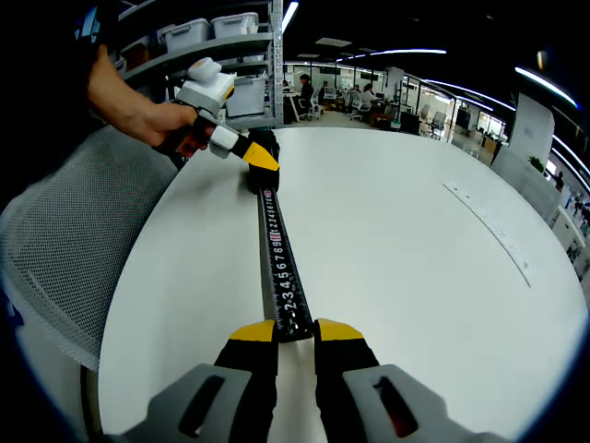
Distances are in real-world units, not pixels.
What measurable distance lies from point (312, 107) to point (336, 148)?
4.207 meters

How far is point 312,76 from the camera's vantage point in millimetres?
4787

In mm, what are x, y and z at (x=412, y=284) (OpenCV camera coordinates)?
(115, 56, 166)

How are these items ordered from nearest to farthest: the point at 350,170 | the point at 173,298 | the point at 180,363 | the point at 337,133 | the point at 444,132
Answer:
the point at 180,363 → the point at 173,298 → the point at 350,170 → the point at 337,133 → the point at 444,132

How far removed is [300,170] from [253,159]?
0.408 ft

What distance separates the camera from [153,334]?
0.401 feet

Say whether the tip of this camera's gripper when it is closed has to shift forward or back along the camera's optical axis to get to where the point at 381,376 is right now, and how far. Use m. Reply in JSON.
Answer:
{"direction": "back", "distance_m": 0.076}

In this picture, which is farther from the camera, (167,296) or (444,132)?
(444,132)

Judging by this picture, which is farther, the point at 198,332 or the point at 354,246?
the point at 354,246

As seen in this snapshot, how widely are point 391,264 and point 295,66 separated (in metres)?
6.801

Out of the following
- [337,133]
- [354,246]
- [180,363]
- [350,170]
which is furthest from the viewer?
[337,133]

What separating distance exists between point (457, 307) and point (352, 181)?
254 mm

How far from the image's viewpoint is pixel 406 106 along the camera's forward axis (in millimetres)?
3861

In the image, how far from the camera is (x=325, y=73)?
15.512 ft

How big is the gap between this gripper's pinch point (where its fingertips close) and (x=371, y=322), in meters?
0.062

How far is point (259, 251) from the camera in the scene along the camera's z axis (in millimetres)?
203

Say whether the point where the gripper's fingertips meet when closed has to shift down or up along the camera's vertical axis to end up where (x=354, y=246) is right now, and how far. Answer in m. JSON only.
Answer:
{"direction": "up", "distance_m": 0.042}

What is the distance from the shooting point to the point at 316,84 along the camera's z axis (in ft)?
16.229

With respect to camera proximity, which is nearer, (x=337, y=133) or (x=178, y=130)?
(x=178, y=130)

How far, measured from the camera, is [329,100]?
5047mm

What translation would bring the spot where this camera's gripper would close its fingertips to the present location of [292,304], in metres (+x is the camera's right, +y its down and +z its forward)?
(-0.008, -0.012, -0.003)

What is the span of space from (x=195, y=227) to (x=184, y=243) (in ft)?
0.096

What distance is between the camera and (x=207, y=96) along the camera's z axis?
21.2 centimetres

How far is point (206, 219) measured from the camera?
245 mm

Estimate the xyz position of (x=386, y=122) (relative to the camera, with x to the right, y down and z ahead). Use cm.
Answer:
(204.8, -246.6, 370.6)

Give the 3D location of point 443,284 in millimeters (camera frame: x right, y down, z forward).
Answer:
(158, 61, 162)

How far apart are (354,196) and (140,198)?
0.384 metres
